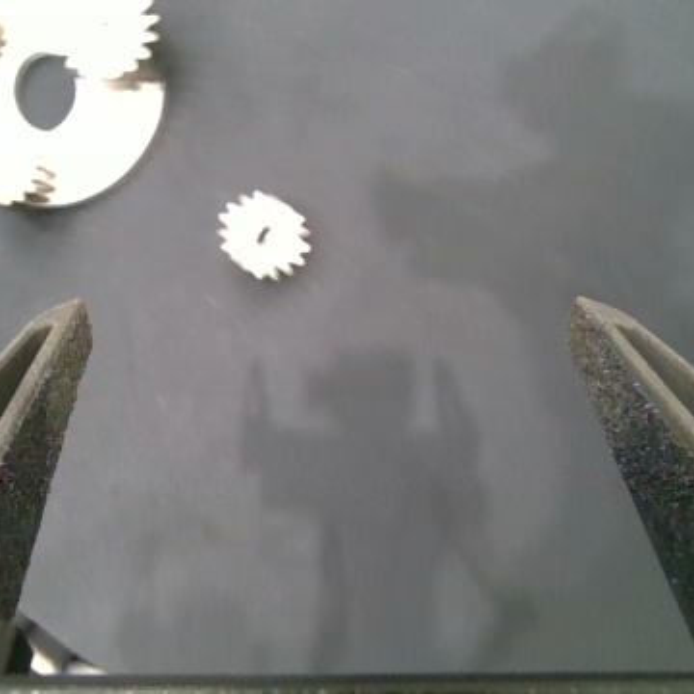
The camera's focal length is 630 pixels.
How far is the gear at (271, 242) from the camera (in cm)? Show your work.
Real size ≈ 5.0 cm
Edge pixels: (227, 205), (299, 265)
Size in pixels = sqrt((299 - 227)^2 + (265 - 205)^2) = 94 px
Depth = focal length * real size / size in pixels = 630 * 5.0 / 94 = 33.5 cm
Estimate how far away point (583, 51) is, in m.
0.330
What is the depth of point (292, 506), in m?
0.361
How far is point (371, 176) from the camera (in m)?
0.348
